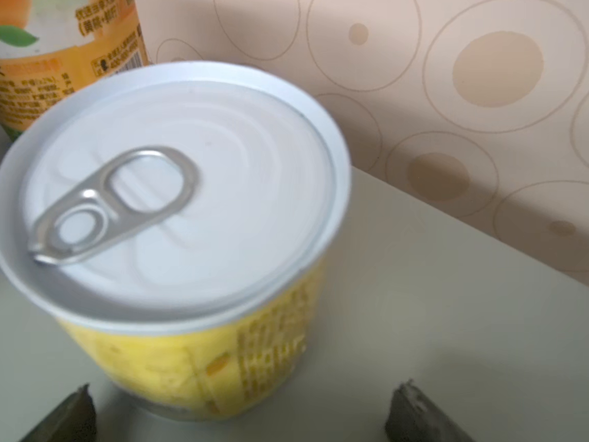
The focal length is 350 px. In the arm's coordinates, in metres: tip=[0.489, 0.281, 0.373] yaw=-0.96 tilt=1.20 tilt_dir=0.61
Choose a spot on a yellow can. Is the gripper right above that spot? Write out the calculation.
Yellow can: at (167, 205)
Where the gripper would land: (240, 405)
Error right in the image ≈ -0.014 m
Error up in the image ≈ 0.025 m
Image right, in the arm's axes = (cos(yaw), sin(yaw)) = (cos(-0.96), sin(-0.96)) = (0.574, -0.819)
Image up, in the arm's axes = (-sin(yaw), cos(yaw)) = (0.819, 0.574)
Move = error right × image right + error up × image up = -0.014 × (0.574, -0.819) + 0.025 × (0.819, 0.574) = (0.012, 0.026) m
Goal = tip + move = (0.489, 0.281) + (0.012, 0.026) = (0.501, 0.307) m
Distance to move = √(0.012² + 0.026²) = 0.029 m
Lined up (within 0.02 m)? 0.029 ≥ 0.02, so no
